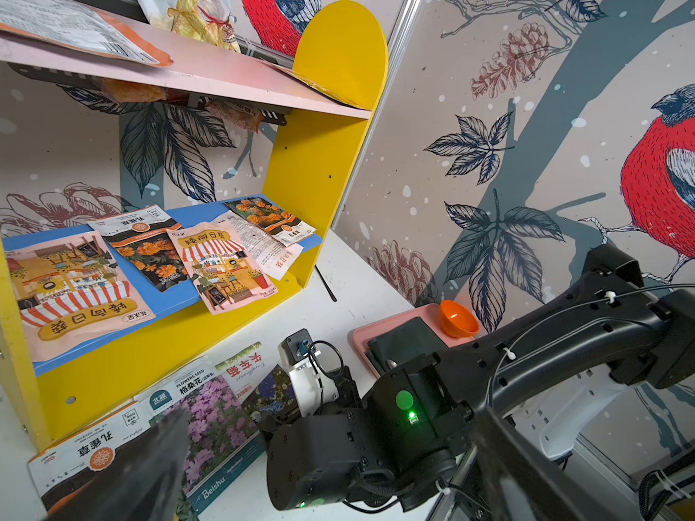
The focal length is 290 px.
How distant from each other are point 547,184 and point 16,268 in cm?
92.9

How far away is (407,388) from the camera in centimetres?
27.1

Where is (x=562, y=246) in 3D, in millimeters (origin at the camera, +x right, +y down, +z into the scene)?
(485, -30, 692)

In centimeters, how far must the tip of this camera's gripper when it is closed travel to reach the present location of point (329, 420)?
18.0

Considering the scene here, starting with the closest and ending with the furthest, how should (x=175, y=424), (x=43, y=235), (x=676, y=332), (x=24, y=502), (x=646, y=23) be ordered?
1. (x=175, y=424)
2. (x=676, y=332)
3. (x=24, y=502)
4. (x=43, y=235)
5. (x=646, y=23)

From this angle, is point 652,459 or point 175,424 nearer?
point 175,424

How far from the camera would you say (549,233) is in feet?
2.311

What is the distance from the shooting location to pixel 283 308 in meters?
0.654

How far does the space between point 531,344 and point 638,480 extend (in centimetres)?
72.3

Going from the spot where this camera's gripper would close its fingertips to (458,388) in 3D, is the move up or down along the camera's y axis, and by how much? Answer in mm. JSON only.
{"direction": "down", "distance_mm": 54}

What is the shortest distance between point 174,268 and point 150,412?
187mm

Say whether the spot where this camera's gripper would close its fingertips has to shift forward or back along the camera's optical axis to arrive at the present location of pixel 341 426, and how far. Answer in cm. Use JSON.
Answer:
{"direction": "forward", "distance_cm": 16.1}

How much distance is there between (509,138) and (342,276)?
528mm

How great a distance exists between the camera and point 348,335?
0.670 meters

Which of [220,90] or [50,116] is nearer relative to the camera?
[220,90]

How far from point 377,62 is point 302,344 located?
0.450 metres

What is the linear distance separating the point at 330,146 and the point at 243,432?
1.612ft

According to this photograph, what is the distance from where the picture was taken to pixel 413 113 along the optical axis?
33.70 inches

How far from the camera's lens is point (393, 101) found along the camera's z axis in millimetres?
889

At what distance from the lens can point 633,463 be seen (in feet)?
2.229

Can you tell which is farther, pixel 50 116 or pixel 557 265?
pixel 557 265

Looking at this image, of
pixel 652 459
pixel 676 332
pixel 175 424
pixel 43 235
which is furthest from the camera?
pixel 652 459

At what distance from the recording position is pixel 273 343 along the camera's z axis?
57.1 cm

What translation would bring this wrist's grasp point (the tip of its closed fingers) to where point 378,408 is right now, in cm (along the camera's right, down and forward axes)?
(3.3, 8.0, 18.0)

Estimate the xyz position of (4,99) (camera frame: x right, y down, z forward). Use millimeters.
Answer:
(-524, -230, 413)

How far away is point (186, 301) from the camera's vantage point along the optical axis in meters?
0.387

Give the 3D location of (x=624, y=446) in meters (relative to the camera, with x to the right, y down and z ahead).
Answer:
(0.604, 0.380, 0.684)
